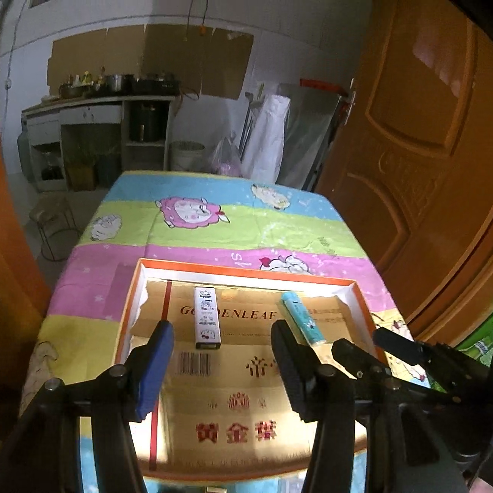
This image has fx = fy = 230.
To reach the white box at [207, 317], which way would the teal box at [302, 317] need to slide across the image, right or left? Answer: Left
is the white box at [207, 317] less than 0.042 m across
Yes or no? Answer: Yes
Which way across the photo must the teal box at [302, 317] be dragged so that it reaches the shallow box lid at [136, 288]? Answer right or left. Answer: Left
